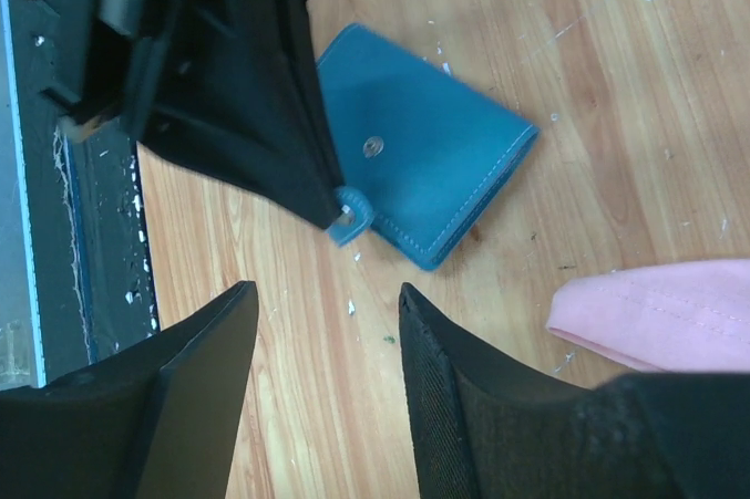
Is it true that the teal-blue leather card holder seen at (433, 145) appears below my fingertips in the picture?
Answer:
No.
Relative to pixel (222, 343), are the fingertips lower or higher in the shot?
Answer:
The fingertips are higher in the shot.
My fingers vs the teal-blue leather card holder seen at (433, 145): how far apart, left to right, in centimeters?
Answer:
About 4.5 cm to the right, I think.
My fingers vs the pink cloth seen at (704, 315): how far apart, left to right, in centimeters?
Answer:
About 13.7 cm to the right, I think.
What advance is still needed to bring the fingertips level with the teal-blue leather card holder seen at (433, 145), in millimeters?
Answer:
Roughly 80 mm ahead of the tips.
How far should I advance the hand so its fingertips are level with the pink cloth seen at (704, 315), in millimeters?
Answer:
6 mm forward.
